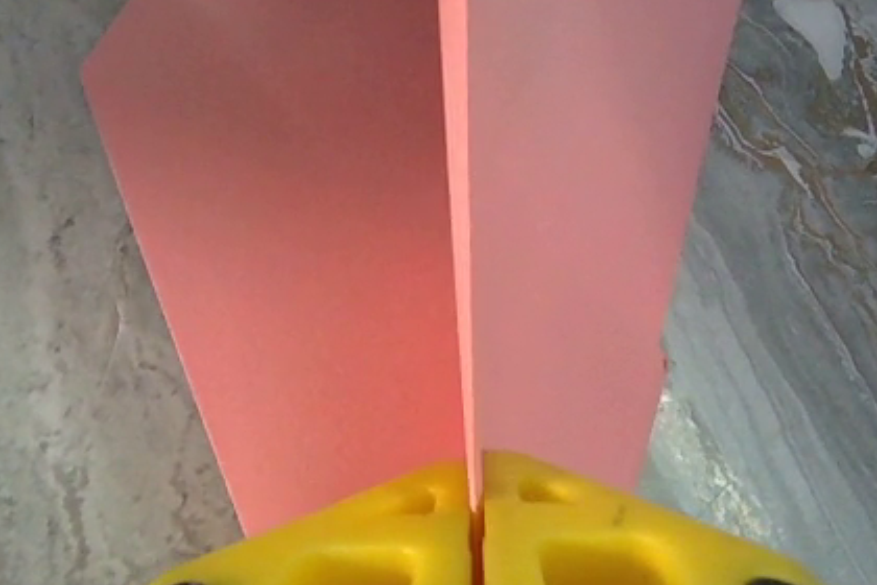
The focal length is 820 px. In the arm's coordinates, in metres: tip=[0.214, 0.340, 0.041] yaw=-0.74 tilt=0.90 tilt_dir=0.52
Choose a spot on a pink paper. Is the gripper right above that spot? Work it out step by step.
Pink paper: at (600, 40)
Going straight down, the gripper lands at: (417, 502)
Offset right in the image ≈ 0.030 m
Offset up in the image ≈ 0.076 m
Image right, in the arm's axes = (cos(yaw), sin(yaw)) = (cos(-0.74), sin(-0.74)) = (0.738, -0.674)
Image up, in the arm's axes = (-sin(yaw), cos(yaw)) = (0.674, 0.738)
Move = offset right * image right + offset up * image up = 0.030 * (0.738, -0.674) + 0.076 * (0.674, 0.738) = (0.073, 0.036) m
Target = tip + move = (0.214, 0.340) + (0.073, 0.036) = (0.287, 0.376) m
Length of the move = sqrt(0.073^2 + 0.036^2) = 0.081 m
Lined up (within 0.02 m)? 0.081 >= 0.02, so no
